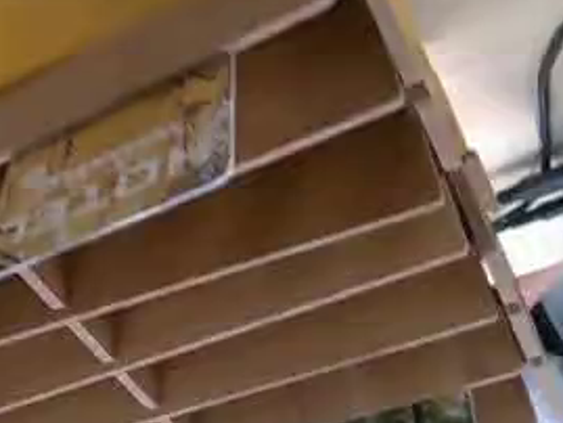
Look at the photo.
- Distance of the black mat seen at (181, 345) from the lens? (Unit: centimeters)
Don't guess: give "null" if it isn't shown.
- null
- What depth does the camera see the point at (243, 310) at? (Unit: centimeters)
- 24.1 centimeters.
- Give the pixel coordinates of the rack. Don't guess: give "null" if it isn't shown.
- (191, 5)
